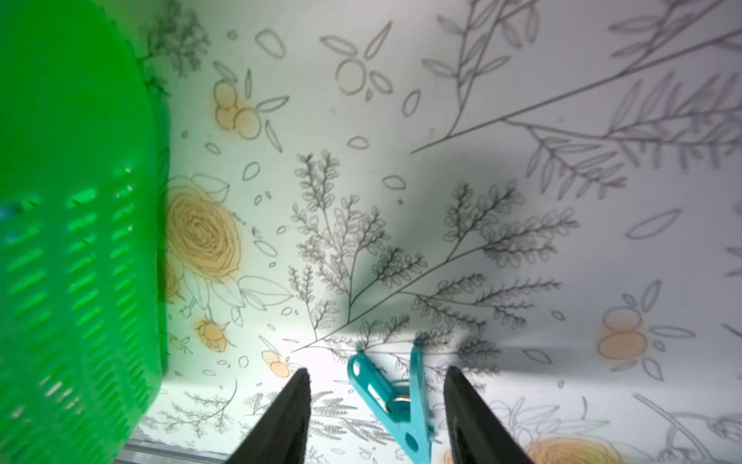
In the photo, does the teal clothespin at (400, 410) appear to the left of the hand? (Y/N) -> N
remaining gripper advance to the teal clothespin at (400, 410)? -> Roughly 0.6 centimetres.
